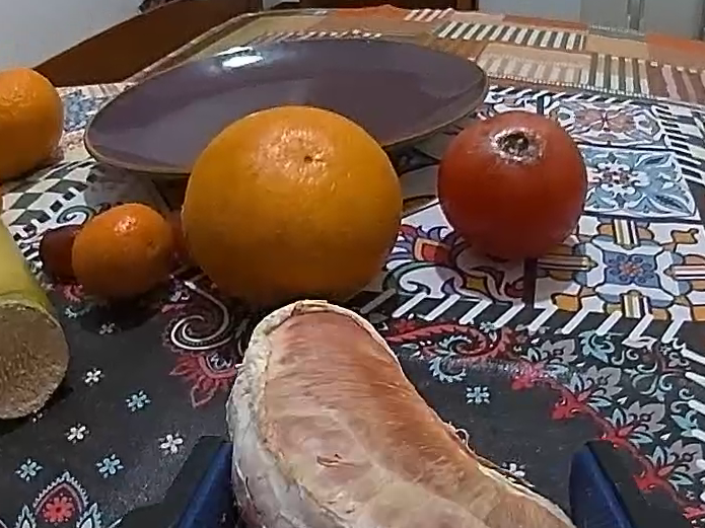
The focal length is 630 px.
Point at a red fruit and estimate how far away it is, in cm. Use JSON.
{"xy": [512, 184], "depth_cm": 18.1}
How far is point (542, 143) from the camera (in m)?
0.183
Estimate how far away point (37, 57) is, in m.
1.437
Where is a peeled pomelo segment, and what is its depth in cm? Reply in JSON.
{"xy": [408, 497], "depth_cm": 9.4}
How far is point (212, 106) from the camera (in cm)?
31.2
